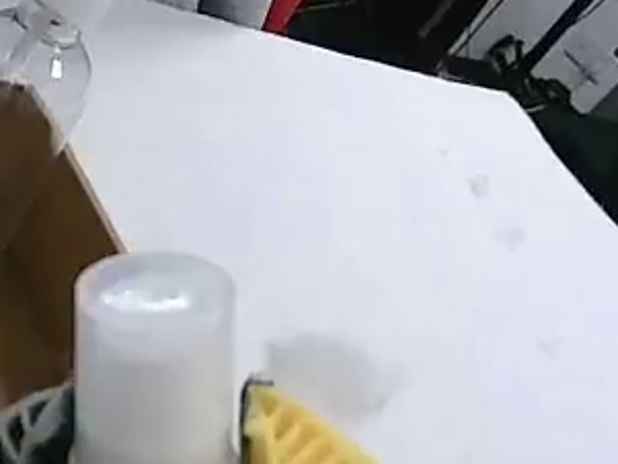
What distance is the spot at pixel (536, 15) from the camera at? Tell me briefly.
It's roughly 2.689 m from the lens.
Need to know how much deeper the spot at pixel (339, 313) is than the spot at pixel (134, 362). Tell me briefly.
Roughly 0.319 m farther from the camera.
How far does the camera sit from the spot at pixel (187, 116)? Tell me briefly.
The depth is 0.472 m.
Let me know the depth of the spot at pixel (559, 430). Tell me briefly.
The spot at pixel (559, 430) sits about 0.456 m away.
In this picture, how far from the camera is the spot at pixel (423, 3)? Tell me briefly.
Its depth is about 2.217 m.
